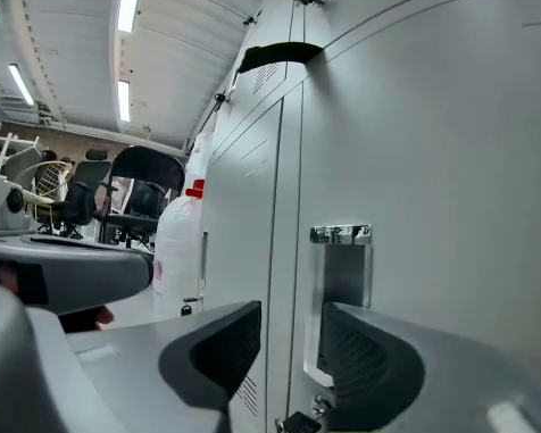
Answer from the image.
1. What's the camera depth reading for point (376, 91), in meters?
In camera coordinates, point (376, 91) has a depth of 0.080 meters.
2. What's the camera's distance to point (276, 357), in meters?
The distance from the camera to point (276, 357) is 0.120 meters.
3. i need the depth for point (288, 283)
[meters]
Point (288, 283) sits 0.122 meters from the camera.
4. What depth would a depth sensor at the camera report for point (329, 191), in meters?
Relative to the camera, point (329, 191) sits at a depth of 0.103 meters.
5. Does point (343, 230) sit beyond the 0.2 meters mark from the camera? Write 1 for yes and 0 for no.
0
6. Give me the depth of point (255, 331). [meters]
Point (255, 331) has a depth from the camera of 0.095 meters.
7. Estimate the distance between the camera and point (341, 243). [meters]
Looking through the camera, point (341, 243) is about 0.089 meters away.
